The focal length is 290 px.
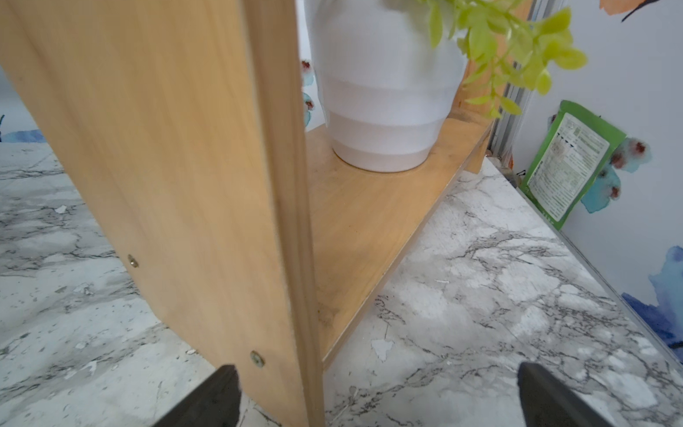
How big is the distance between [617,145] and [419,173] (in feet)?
0.803

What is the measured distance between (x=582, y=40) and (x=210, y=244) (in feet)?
1.525

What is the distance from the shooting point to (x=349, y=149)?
23.7 centimetres

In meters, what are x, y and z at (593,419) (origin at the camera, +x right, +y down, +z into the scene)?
(0.061, 0.047, 0.064)

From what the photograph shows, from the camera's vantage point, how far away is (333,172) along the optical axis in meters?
0.241

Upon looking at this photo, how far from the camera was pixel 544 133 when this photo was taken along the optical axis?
1.314ft

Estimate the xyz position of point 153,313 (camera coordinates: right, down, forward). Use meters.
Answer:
(-0.135, 0.068, 0.227)

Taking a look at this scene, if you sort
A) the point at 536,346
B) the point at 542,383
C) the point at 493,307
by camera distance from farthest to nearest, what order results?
the point at 493,307
the point at 536,346
the point at 542,383

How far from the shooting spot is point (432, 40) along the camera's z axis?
15.2cm

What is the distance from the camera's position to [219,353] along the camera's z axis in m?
0.172

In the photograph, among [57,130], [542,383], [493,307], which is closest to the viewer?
[542,383]

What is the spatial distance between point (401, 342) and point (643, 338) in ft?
0.644

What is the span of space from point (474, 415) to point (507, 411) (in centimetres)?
2.3

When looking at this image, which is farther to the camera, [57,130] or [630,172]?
[630,172]

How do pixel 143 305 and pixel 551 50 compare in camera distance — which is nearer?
pixel 551 50

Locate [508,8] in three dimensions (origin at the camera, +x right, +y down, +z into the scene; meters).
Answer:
(0.080, -0.091, 0.133)

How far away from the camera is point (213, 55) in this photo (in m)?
0.055

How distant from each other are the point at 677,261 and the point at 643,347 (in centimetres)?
10.1

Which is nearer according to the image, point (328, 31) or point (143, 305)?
point (328, 31)

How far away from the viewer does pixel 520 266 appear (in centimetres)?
26.5

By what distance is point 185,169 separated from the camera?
0.272ft

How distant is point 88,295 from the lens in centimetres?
24.4

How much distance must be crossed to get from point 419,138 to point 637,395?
22.8 cm
